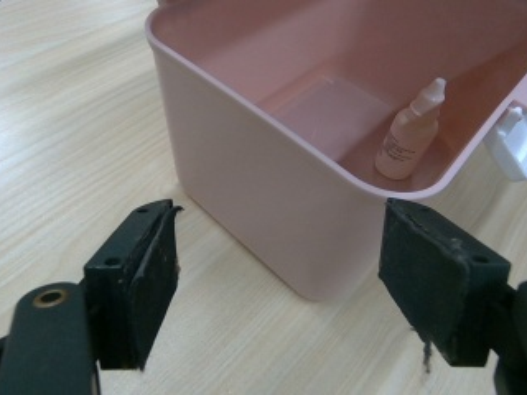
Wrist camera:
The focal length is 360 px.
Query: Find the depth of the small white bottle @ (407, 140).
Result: 26.1 cm
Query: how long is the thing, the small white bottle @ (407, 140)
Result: 8.3 cm
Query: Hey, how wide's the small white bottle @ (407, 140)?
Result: 3.0 cm
